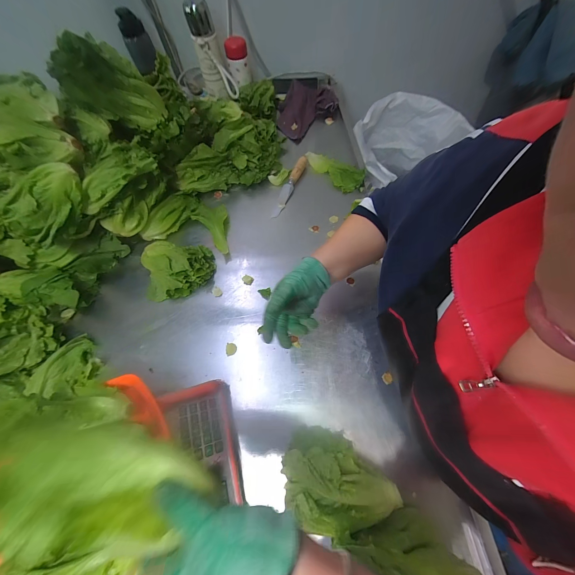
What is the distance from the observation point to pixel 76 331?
0.522m

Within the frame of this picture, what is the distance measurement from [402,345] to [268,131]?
69.9cm

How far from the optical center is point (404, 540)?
311 millimetres

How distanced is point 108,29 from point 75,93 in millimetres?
476

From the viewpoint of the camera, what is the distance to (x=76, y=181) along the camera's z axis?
455 millimetres

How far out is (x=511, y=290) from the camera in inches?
6.64

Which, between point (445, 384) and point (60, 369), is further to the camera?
point (60, 369)

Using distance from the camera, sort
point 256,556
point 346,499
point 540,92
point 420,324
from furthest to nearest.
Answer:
point 540,92 > point 346,499 > point 420,324 > point 256,556

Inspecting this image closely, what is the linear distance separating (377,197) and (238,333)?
0.365m

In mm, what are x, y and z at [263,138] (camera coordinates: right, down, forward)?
(-69, -432, 709)

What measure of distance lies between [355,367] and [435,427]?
8.57 inches

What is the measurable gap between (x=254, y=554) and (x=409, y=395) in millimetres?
218

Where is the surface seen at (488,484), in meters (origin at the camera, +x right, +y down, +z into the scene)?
(0.169, 0.166, 0.206)

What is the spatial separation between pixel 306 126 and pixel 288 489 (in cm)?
94.5

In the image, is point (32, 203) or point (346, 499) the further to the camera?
point (32, 203)

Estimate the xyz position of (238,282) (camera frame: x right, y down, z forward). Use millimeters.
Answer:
(-111, -11, 557)

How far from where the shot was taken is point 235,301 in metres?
0.537

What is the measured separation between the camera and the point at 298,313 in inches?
15.56

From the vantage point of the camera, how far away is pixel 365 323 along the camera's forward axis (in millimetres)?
506

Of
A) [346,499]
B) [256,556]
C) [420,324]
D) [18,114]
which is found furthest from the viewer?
[18,114]

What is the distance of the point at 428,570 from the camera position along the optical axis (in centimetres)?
27.8

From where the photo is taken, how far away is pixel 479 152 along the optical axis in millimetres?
216
